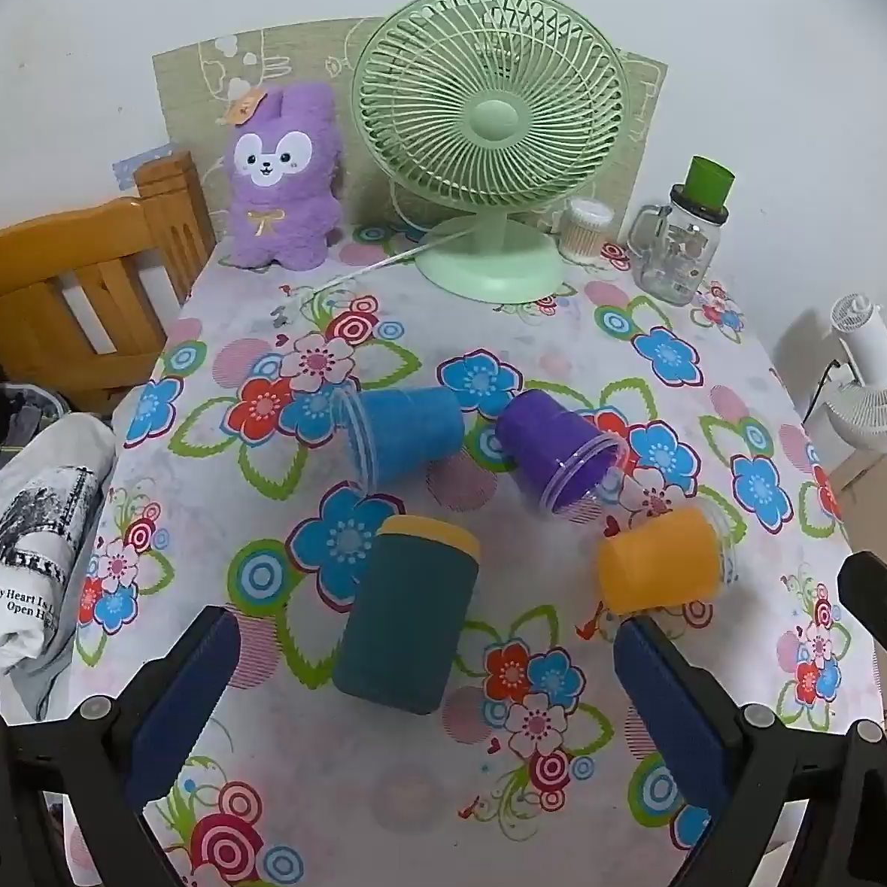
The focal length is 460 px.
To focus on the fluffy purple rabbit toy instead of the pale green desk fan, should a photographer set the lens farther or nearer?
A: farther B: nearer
A

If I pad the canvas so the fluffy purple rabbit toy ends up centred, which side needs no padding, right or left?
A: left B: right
B

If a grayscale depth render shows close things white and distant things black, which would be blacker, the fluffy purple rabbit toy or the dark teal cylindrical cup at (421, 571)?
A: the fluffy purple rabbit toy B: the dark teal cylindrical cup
A

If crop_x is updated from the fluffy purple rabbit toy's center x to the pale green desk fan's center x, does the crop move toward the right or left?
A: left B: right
B

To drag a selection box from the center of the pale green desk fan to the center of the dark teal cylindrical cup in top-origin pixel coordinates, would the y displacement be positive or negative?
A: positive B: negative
A

